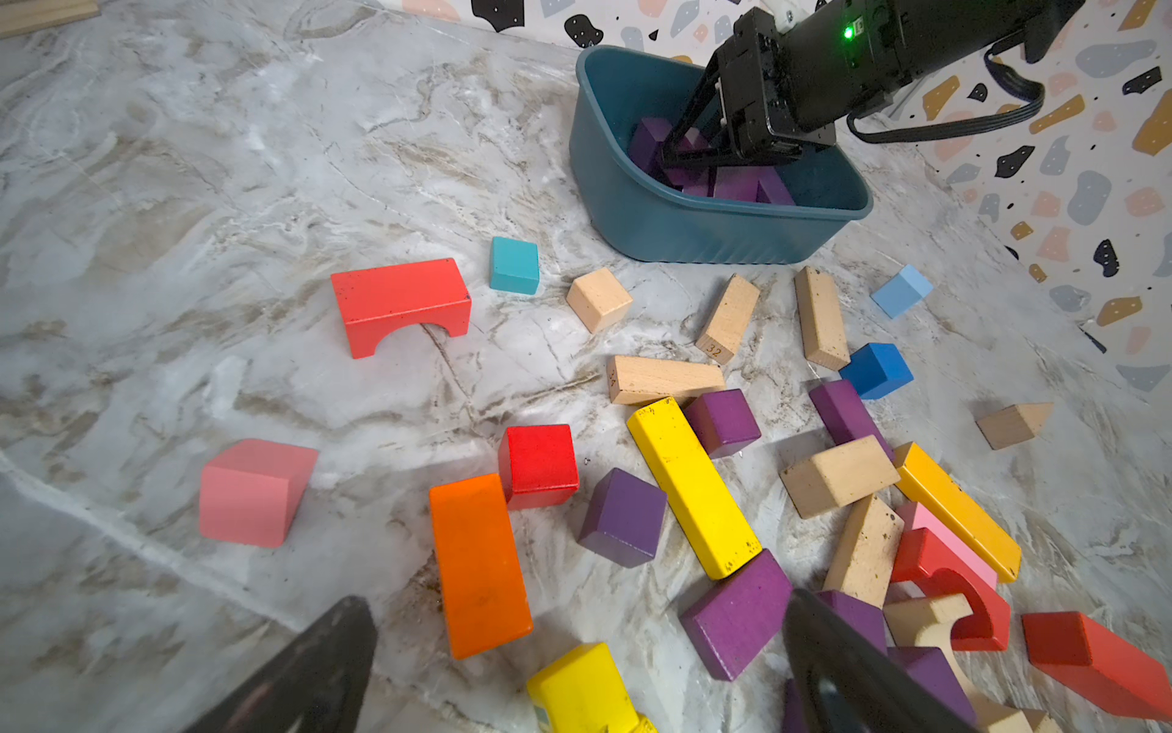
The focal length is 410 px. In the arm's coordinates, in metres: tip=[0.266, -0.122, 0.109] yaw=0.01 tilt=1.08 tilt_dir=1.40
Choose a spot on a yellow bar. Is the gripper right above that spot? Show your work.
Yellow bar: at (694, 486)
Going straight down, the gripper lands at: (524, 630)
Offset right in the image ≈ 0.089 m
Offset up in the image ≈ 0.062 m
Image right, in the arm's axes = (cos(yaw), sin(yaw)) = (cos(0.01), sin(0.01)) = (1.000, 0.010)
Image up, in the arm's axes = (-sin(yaw), cos(yaw)) = (-0.010, 1.000)
Move = offset right × image right + offset up × image up = 0.089 × (1.000, 0.010) + 0.062 × (-0.010, 1.000) = (0.088, 0.063) m
Goal = tip + move = (0.266, -0.122) + (0.088, 0.063) = (0.354, -0.059) m
Distance to move = √(0.088² + 0.063²) = 0.108 m
Lined up (within 0.02 m)? 0.108 ≥ 0.02, so no
